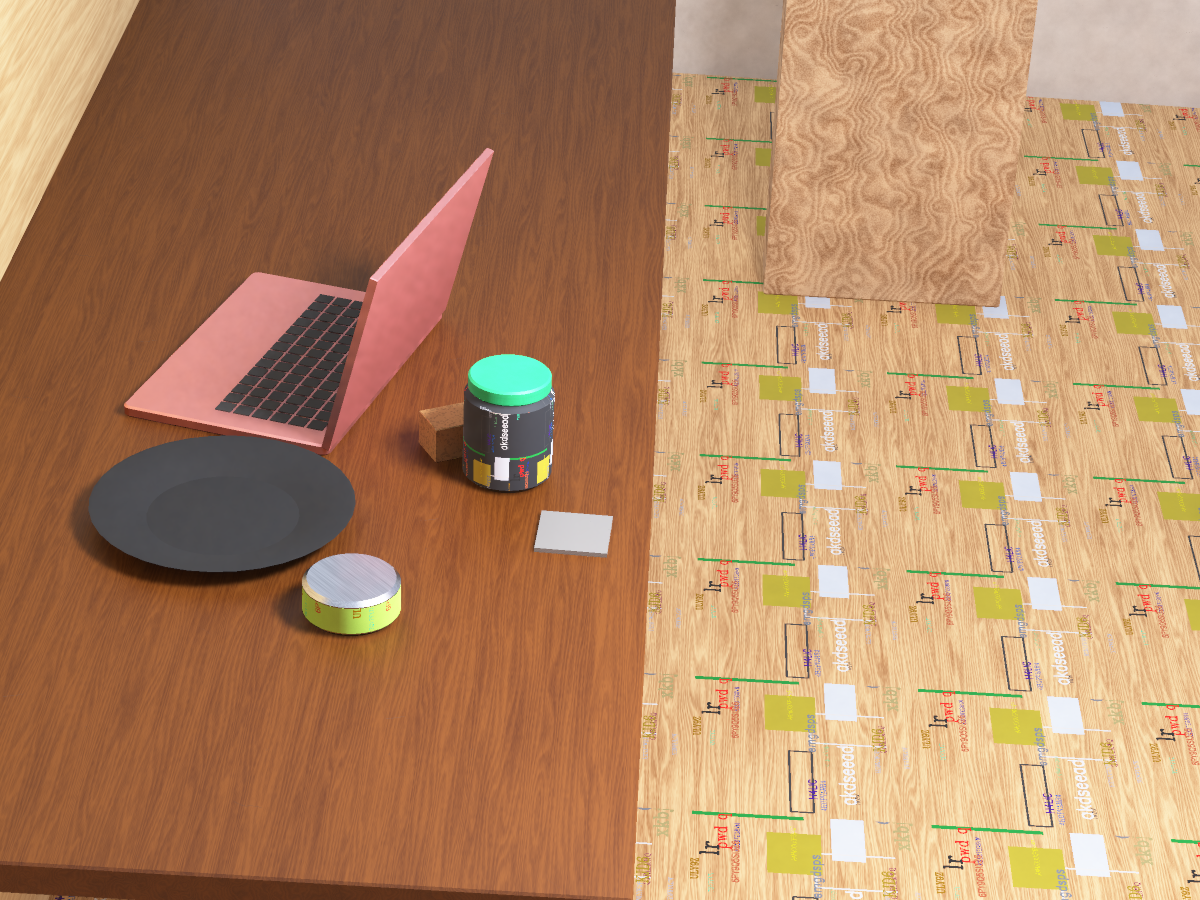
Question: Distance of the can at (351, 594) from the lens, in m?
Answer: 2.45 meters

Question: How far is the jar at (508, 423) from me, looking through this camera, in m?
Answer: 2.63 meters

Question: need distance the jar at (508, 423) to the tile at (573, 534)
Give it in m.
Answer: 0.12 meters

Question: Tell me the distance from the viewpoint to the plate at (221, 503). Give it in m.
Answer: 2.62 meters

Question: What's the camera depth reading for the surface at (589, 504), in m?
Answer: 2.66 meters

